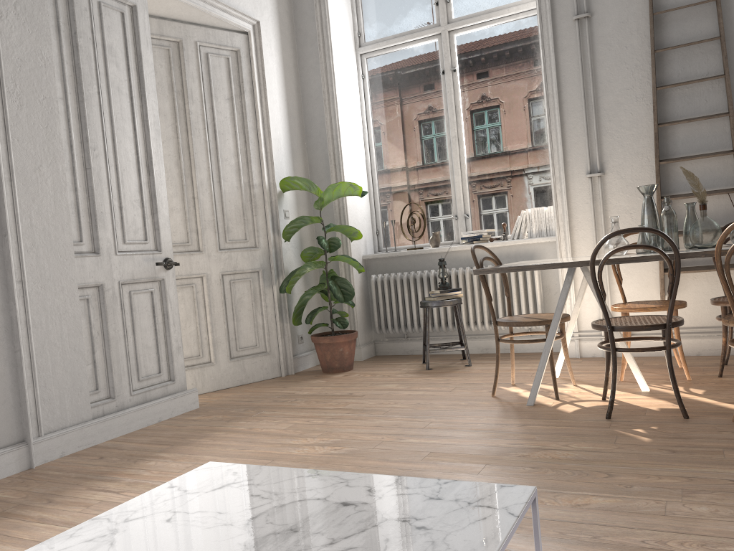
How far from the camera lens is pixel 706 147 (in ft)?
14.4

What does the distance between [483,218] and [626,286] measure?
4.69 feet

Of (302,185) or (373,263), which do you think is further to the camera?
(373,263)

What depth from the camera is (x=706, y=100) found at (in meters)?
4.36

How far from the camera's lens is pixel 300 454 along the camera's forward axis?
3.00 m

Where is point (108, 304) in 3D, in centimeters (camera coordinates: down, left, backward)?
(14, 153, -375)

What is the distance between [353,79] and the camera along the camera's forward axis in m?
5.94

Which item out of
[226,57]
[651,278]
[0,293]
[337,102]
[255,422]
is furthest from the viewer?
[337,102]

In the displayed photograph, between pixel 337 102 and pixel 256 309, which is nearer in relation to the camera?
pixel 256 309

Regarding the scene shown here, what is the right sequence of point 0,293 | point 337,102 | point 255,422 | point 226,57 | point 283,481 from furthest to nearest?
point 337,102
point 226,57
point 255,422
point 0,293
point 283,481

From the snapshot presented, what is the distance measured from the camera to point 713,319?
443cm

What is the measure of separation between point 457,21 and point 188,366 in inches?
146

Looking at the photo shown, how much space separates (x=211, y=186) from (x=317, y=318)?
5.19ft

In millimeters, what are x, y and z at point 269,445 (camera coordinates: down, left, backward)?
(830, 489, -3200)

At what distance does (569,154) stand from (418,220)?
1.59m

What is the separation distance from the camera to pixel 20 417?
3.20m

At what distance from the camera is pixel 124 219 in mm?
3918

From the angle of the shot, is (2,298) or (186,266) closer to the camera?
(2,298)

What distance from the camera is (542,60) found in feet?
15.8

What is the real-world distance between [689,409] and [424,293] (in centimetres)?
264

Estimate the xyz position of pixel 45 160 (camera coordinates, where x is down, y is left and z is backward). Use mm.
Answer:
(-649, 1732, -3425)

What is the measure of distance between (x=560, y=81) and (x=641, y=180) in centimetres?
96

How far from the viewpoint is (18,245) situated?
3.24 metres
